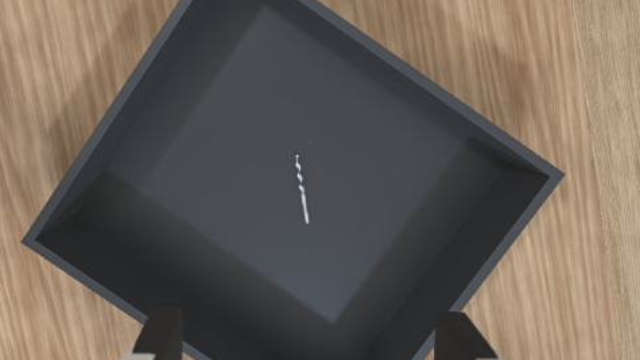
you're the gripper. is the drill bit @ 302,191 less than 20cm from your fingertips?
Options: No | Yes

No

